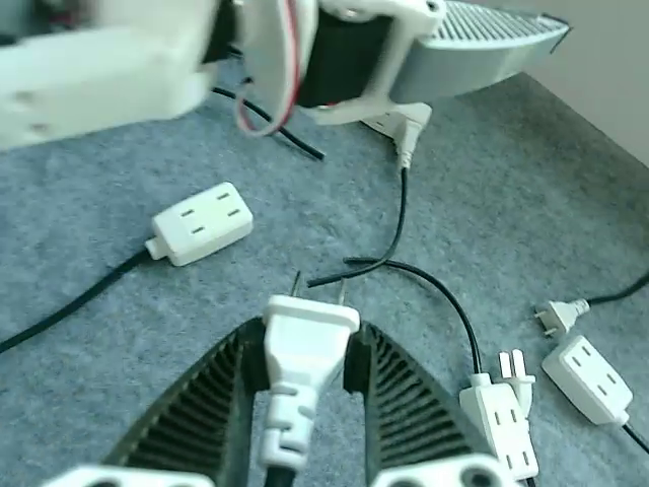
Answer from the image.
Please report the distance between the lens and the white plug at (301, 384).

about 4.3 inches

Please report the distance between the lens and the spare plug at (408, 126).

about 12.7 inches

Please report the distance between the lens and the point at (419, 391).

about 3.8 inches

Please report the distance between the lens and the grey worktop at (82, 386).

about 8.4 inches

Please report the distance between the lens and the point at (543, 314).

about 11.9 inches

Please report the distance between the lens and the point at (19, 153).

about 9.8 inches

